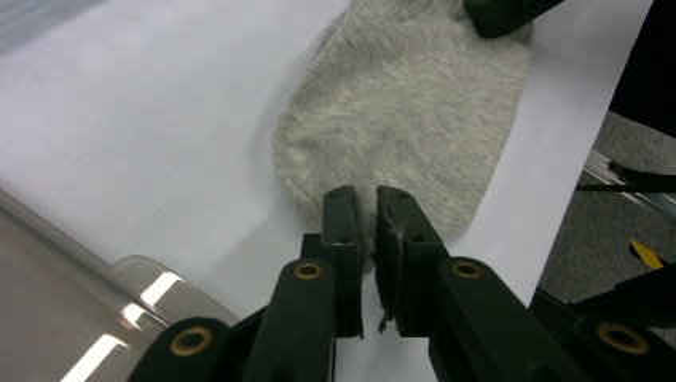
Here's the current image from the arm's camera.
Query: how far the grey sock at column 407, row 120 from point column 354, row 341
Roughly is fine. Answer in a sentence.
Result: Between the grey sock at column 407, row 120 and point column 354, row 341, the distance is 7 centimeters.
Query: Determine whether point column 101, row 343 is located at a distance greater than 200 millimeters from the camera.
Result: no
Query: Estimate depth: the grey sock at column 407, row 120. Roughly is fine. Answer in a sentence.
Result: The estimated depth of the grey sock at column 407, row 120 from the camera is 11 centimeters.
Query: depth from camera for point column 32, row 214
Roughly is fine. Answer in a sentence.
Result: Point column 32, row 214 lies at roughly 10 centimeters from the camera.
